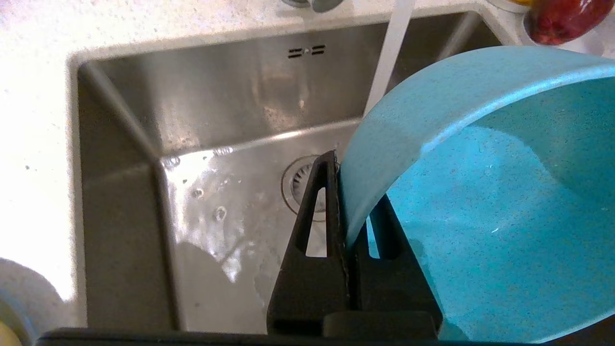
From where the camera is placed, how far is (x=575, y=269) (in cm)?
12.7

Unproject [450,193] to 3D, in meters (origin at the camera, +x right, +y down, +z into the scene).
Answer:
(0.071, 0.008, 0.154)

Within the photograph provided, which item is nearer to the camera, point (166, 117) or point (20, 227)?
point (20, 227)

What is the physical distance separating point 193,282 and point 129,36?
310 mm

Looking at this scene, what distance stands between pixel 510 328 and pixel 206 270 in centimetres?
37.7

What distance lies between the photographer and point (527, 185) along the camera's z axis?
14.4 centimetres

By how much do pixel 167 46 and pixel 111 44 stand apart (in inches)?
2.30

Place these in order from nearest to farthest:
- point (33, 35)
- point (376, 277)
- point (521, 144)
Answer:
point (376, 277) < point (521, 144) < point (33, 35)

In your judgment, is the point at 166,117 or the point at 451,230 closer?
the point at 451,230

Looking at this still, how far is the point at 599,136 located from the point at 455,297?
8.8 cm

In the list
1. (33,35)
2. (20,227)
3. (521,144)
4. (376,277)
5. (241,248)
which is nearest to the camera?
(376,277)

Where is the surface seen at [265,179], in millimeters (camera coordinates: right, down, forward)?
(-66, 5, 488)

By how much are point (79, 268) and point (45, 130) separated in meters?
0.14

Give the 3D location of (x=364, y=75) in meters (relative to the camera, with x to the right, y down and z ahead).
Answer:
(0.086, -0.154, 0.474)

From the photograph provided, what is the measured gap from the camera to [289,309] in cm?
7.0

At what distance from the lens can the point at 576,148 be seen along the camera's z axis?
0.13 meters

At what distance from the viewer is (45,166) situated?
0.853ft

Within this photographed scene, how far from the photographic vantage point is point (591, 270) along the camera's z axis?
0.404ft

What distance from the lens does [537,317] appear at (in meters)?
0.13

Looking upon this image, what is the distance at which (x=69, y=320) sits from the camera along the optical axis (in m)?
0.21

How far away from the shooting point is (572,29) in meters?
0.36

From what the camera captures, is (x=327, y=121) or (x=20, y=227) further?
(x=327, y=121)

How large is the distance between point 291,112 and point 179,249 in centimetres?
26.1
